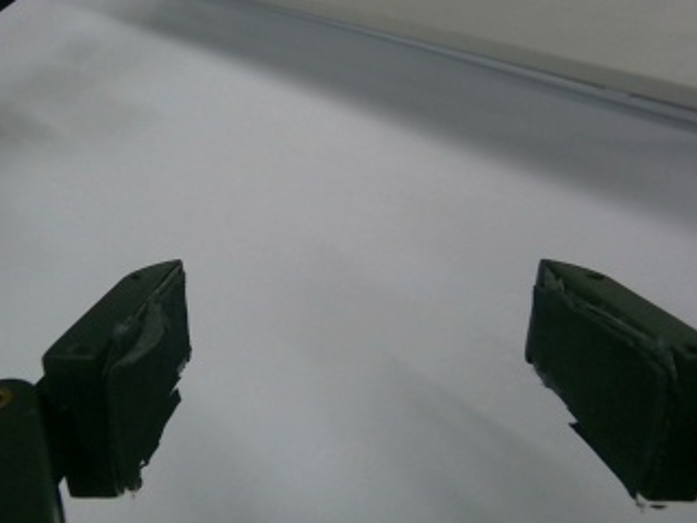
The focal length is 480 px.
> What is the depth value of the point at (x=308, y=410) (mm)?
172 mm
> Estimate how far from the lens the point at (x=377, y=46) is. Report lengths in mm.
266 mm
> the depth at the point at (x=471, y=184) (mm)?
205 mm
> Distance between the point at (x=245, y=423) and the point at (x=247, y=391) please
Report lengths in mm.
12 mm
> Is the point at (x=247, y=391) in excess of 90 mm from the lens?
yes
